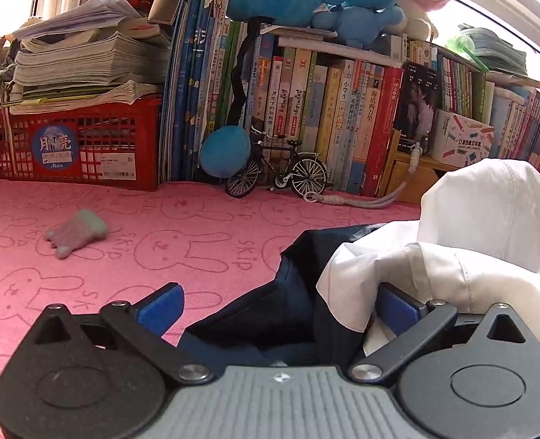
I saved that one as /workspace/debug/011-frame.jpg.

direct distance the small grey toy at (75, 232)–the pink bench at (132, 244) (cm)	7.1
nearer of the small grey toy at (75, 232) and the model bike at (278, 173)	small grey toy
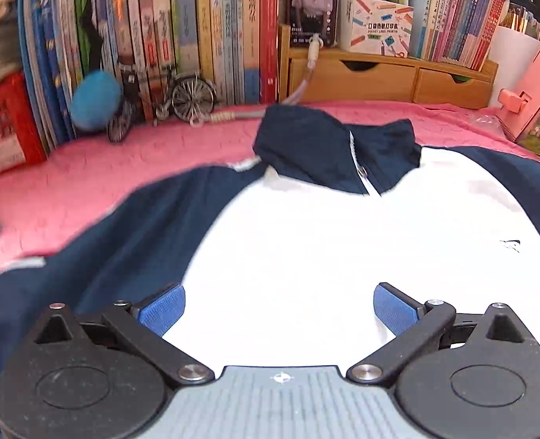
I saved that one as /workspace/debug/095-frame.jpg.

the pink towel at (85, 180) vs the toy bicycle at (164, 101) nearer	pink towel
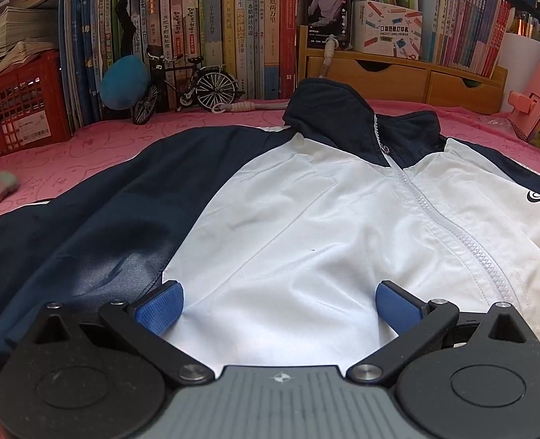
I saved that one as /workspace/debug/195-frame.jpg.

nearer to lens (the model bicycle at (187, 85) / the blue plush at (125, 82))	blue plush
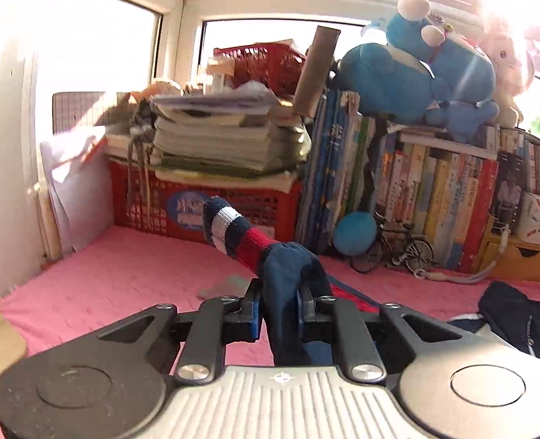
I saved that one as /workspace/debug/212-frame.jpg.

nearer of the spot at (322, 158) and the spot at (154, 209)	spot at (322, 158)
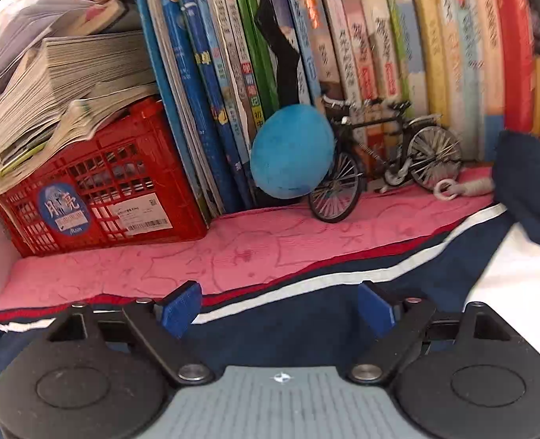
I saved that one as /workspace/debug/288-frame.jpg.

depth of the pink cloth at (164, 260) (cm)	25.4
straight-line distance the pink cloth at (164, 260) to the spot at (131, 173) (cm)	8.7
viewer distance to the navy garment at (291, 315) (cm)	15.5
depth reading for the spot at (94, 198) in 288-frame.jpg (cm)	27.5
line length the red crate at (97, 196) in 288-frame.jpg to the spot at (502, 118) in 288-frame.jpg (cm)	43.7
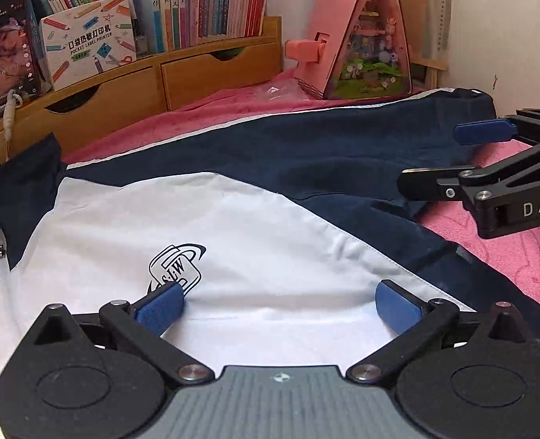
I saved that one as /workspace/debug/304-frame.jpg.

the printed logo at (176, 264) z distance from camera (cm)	15.2
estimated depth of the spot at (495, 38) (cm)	32.8
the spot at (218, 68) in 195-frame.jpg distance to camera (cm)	39.0
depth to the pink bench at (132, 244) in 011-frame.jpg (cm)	28.7
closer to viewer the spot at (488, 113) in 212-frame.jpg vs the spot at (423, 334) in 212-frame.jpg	spot at (423, 334) in 212-frame.jpg
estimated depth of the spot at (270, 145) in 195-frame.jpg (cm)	23.9
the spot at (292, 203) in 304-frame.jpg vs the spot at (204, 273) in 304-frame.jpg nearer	spot at (204, 273) in 304-frame.jpg
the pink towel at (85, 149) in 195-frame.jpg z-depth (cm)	31.0
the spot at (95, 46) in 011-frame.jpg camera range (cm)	26.6
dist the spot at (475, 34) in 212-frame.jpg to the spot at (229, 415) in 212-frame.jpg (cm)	75.7
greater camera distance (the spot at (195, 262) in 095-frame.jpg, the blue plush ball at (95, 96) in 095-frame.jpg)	blue plush ball at (95, 96) in 095-frame.jpg
